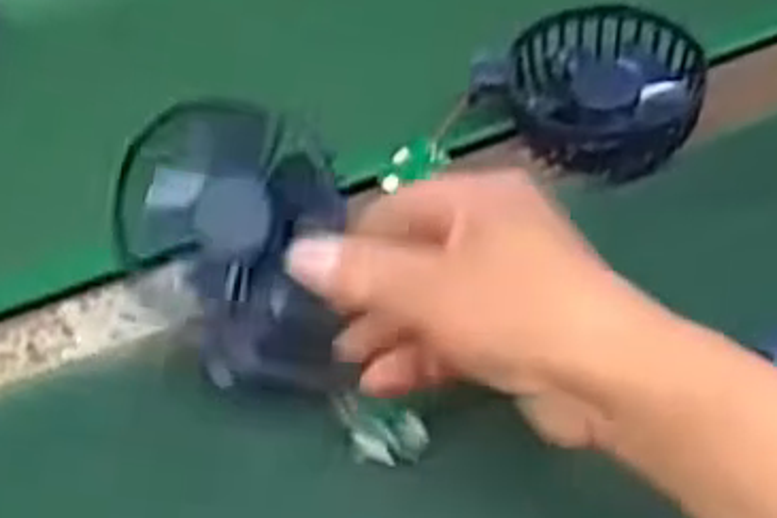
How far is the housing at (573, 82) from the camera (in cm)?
58.7
